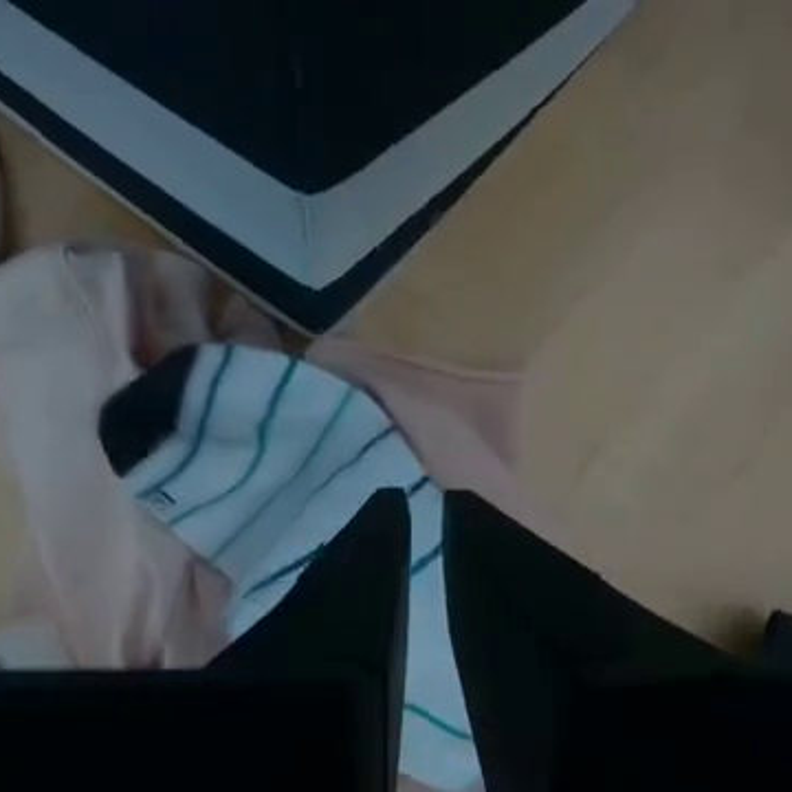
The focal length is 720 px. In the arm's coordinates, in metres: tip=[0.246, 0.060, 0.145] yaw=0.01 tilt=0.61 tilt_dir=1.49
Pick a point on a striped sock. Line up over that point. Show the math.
Striped sock: at (232, 449)
Spot straight below the gripper: (367, 563)
Offset right in the image ≈ -0.047 m
Offset up in the image ≈ 0.034 m
Image right, in the arm's axes = (cos(yaw), sin(yaw)) = (cos(0.01), sin(0.01)) = (1.000, 0.010)
Image up, in the arm's axes = (-sin(yaw), cos(yaw)) = (-0.010, 1.000)
Move = offset right · image right + offset up · image up = -0.047 · (1.000, 0.010) + 0.034 · (-0.010, 1.000) = (-0.047, 0.034) m
New position = tip + move = (0.246, 0.060) + (-0.047, 0.034) = (0.199, 0.094) m
Distance to move = √((-0.047)² + 0.034²) = 0.058 m
Lined up already (within 0.02 m)? 0.058 ≥ 0.02, so no
